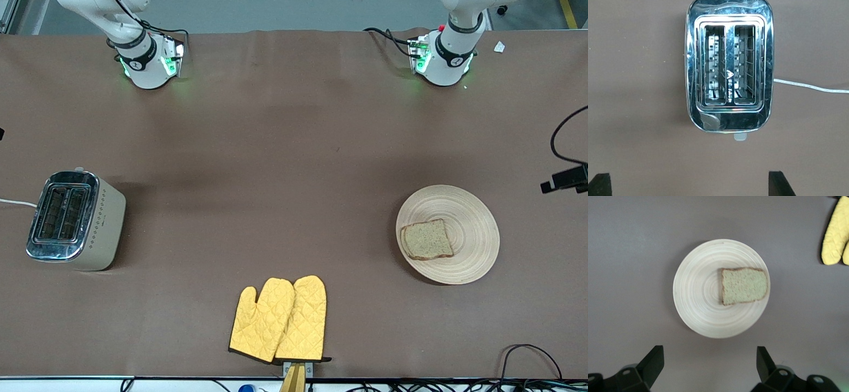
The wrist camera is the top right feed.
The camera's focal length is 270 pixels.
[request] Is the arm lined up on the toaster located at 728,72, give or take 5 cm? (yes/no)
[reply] No
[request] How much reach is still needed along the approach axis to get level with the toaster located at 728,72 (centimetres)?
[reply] 31.5
